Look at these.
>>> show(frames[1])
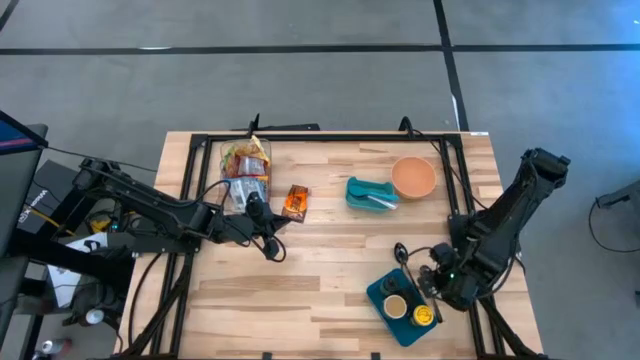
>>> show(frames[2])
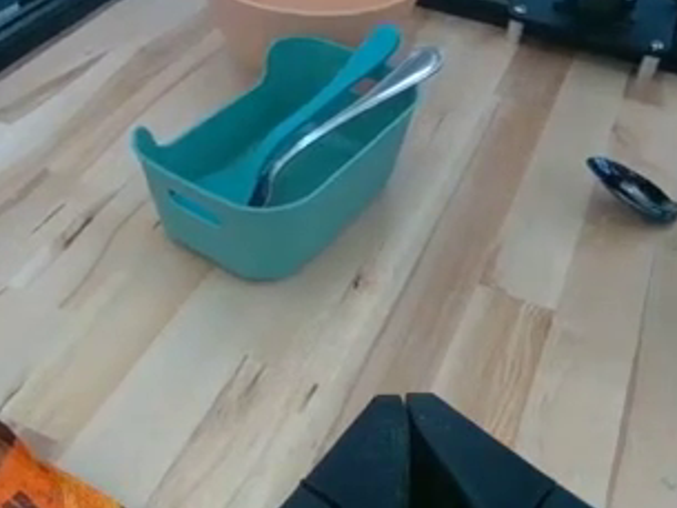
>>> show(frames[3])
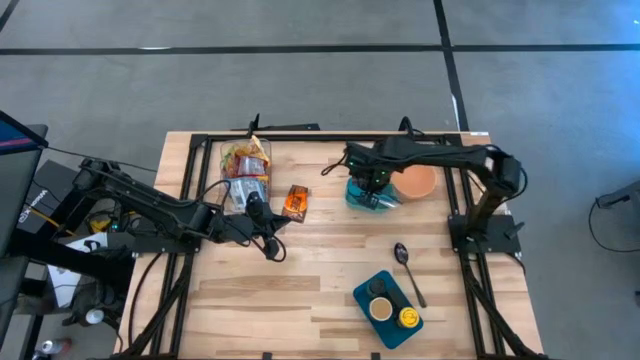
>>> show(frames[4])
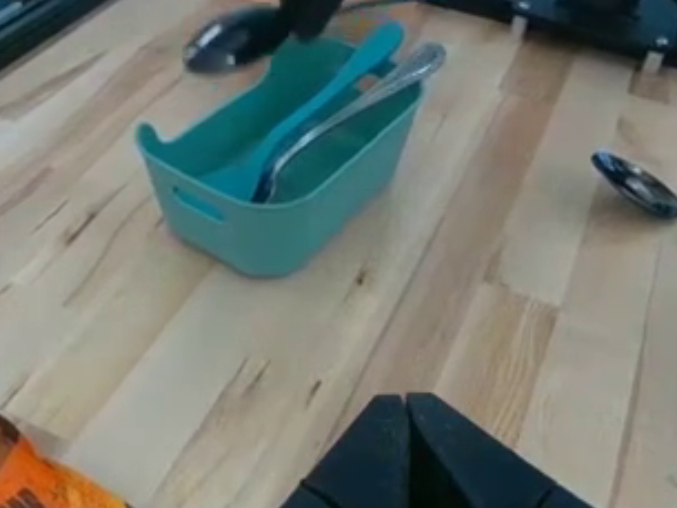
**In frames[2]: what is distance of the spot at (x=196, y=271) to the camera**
I'd say 38.4 cm.

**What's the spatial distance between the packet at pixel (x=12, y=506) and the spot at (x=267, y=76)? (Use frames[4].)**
About 28.6 cm.

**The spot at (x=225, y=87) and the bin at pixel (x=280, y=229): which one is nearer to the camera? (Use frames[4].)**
It looks like the bin at pixel (x=280, y=229) is nearer.

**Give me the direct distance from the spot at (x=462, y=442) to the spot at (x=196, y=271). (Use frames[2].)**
Best guess: 31.3 cm.

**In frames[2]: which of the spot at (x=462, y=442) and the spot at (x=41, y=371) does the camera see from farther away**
The spot at (x=41, y=371), by depth.

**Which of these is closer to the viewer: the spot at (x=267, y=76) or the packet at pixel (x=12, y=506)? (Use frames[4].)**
the packet at pixel (x=12, y=506)

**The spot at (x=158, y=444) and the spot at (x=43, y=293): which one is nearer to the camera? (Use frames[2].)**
The closer one is the spot at (x=158, y=444).

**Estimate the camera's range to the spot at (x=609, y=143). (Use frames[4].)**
Maybe 49.1 cm.

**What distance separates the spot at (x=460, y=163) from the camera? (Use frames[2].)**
It's about 47.1 cm away.

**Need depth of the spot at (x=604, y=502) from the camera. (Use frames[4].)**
30.0 cm or so.

